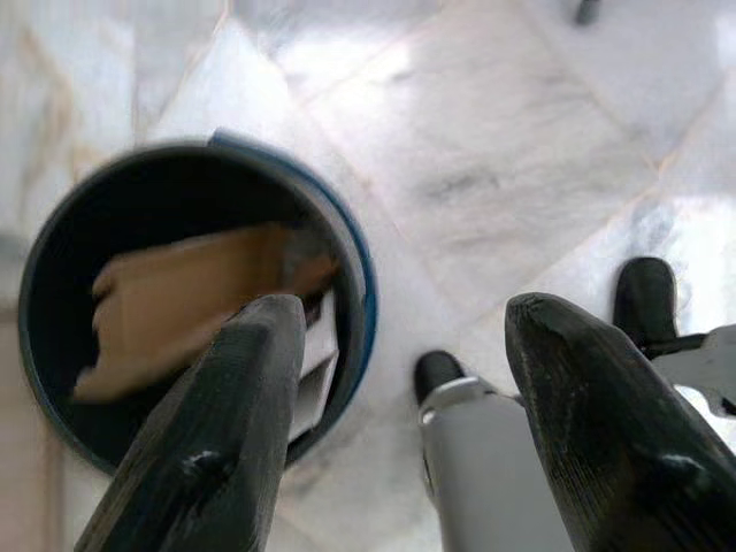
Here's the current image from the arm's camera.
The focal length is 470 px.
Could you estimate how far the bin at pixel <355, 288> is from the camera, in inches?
15.7 inches.
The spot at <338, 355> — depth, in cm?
Maybe 39.3 centimeters.
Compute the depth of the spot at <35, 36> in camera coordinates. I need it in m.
It's 0.696 meters away.
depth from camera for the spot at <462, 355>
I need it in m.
Maybe 0.626 meters.
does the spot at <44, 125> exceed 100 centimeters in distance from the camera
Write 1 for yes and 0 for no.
0
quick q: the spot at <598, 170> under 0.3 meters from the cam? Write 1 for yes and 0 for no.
0
